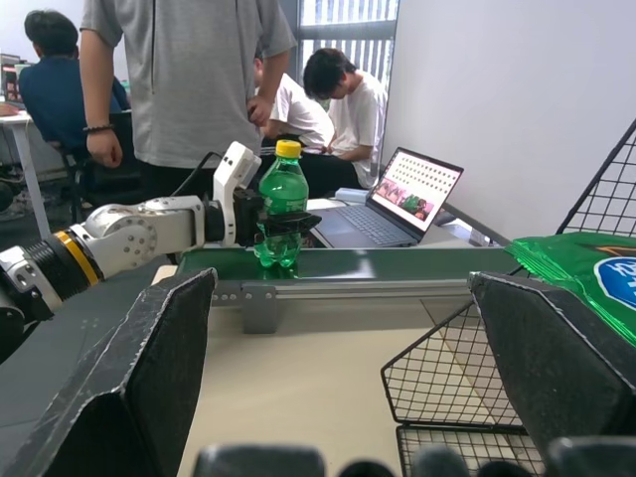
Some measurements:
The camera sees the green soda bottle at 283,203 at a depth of 18.8 in.
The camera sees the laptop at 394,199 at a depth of 46.5 in.
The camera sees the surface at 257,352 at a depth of 17.5 in.
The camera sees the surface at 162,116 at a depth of 40.6 in.
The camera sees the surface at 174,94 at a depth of 40.0 in.
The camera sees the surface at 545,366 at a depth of 2.9 in.
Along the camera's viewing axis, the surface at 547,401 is 2.8 in out.
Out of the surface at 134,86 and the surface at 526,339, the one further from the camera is the surface at 134,86.
